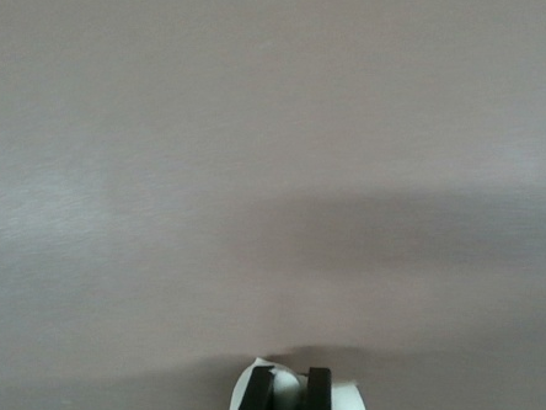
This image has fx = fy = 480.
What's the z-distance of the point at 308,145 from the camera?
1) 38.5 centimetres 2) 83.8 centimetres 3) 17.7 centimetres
3
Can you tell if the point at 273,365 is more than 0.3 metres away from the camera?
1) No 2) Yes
1
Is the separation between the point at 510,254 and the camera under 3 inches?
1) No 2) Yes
1
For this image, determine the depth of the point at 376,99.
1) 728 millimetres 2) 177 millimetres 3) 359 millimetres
2
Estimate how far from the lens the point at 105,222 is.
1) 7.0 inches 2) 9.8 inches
1
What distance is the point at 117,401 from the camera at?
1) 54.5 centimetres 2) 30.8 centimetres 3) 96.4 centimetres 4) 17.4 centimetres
4
